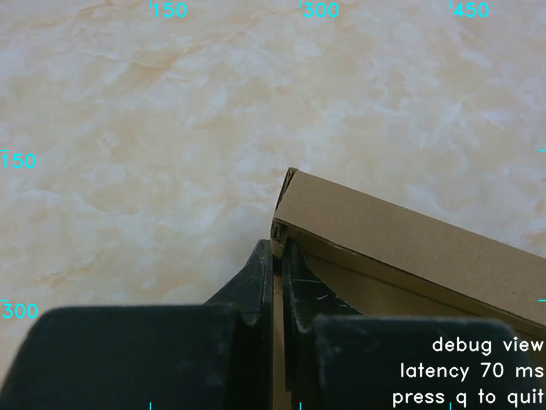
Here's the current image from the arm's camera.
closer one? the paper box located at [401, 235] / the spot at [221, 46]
paper box located at [401, 235]
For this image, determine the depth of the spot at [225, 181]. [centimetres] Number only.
20.6
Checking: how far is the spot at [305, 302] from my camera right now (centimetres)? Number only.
7.9
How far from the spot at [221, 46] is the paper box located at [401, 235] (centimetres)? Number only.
20.4
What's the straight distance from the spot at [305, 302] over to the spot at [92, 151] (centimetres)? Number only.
19.5
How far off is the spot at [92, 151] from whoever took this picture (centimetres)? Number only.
21.5
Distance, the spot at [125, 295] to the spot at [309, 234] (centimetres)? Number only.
10.7
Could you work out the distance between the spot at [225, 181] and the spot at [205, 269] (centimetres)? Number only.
5.5
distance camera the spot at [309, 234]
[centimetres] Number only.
13.8
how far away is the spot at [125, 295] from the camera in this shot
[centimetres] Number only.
17.6
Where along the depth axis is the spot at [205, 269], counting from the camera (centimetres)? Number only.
18.2
